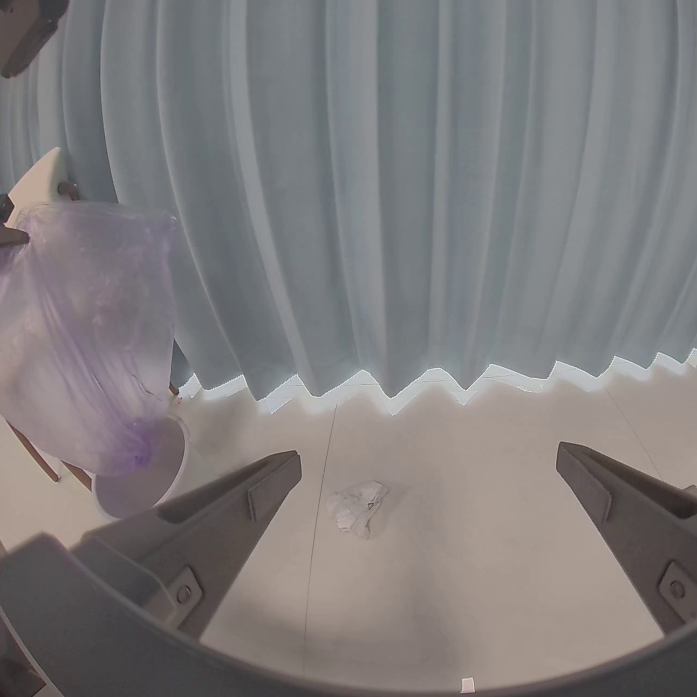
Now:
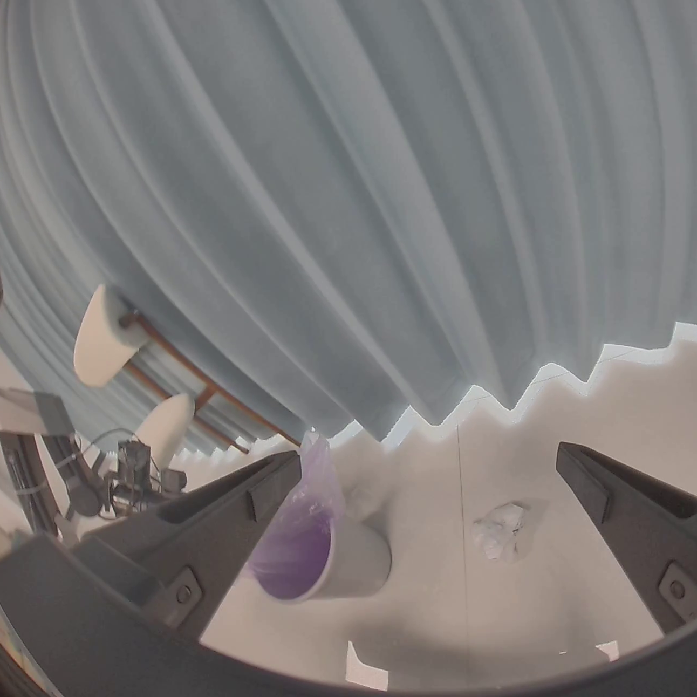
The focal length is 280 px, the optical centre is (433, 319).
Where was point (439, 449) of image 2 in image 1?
[313, 420]
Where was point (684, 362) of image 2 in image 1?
[559, 396]
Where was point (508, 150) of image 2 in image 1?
[453, 164]
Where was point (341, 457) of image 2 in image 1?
[215, 411]
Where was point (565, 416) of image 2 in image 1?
[440, 417]
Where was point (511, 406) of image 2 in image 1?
[391, 395]
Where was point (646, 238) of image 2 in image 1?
[544, 272]
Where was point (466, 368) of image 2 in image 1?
[360, 349]
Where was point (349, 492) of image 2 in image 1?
[213, 444]
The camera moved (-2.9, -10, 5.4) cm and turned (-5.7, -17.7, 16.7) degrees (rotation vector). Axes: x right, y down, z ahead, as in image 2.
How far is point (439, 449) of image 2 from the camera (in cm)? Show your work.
Match in image 1: (313, 420)
Lens distortion: too large to triangulate
Estimated depth ≈ 69.9 cm
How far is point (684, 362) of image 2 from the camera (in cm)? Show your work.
Match in image 1: (559, 396)
Lens distortion: too large to triangulate
Estimated depth ≈ 54.8 cm
